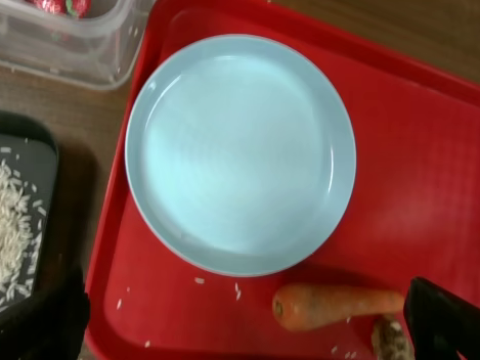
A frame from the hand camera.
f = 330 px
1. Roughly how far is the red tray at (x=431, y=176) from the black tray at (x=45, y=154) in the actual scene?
13.5 inches
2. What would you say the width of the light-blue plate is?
I'd say 7.3 inches.
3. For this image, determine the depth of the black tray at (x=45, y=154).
It's about 9.1 inches away.
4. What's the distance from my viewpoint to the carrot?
About 10.2 inches from the camera.
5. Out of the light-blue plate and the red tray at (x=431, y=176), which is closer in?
The light-blue plate is the nearer one.
